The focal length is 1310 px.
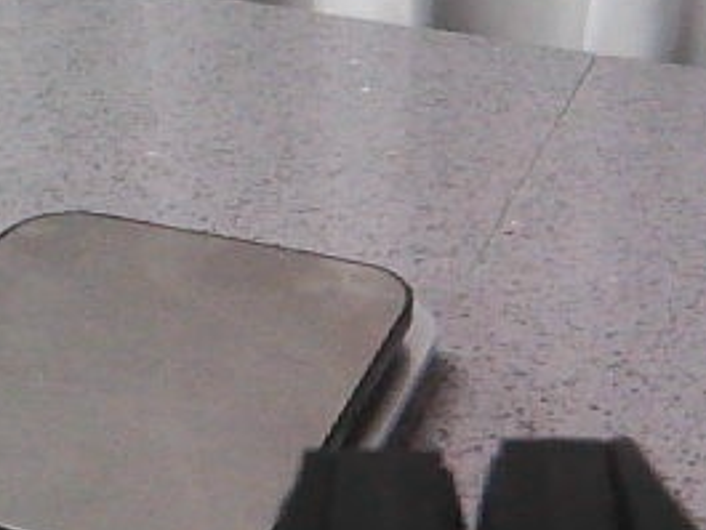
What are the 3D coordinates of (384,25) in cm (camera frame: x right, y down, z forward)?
(1.7, -13.2, 71.6)

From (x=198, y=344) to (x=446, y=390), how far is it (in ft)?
0.289

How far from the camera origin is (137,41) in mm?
687

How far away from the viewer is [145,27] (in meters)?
0.703

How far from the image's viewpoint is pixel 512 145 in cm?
58.6

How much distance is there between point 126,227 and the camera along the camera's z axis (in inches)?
17.06

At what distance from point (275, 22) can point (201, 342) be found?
0.370m

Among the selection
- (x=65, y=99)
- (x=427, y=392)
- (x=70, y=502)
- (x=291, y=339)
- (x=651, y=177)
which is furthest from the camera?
(x=65, y=99)

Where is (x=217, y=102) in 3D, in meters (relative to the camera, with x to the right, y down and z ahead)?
(-0.064, -0.077, 0.620)

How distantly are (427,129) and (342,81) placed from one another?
0.226 ft

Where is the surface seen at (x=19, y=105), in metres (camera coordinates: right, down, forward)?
(-0.152, -0.074, 0.612)

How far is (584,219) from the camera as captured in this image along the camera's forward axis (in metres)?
0.524

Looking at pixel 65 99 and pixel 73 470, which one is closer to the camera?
pixel 73 470

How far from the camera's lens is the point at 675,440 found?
40.1 cm

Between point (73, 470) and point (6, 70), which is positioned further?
point (6, 70)

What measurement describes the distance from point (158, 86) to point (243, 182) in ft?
0.369

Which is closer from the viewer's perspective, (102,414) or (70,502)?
(70,502)

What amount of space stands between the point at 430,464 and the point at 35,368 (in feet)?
0.911

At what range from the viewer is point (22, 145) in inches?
22.56

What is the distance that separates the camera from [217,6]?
73.5 cm

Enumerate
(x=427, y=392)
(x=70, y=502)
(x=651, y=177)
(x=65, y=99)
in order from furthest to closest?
(x=65, y=99), (x=651, y=177), (x=427, y=392), (x=70, y=502)

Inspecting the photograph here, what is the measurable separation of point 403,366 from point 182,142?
22.1cm

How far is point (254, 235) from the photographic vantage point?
50.9 cm
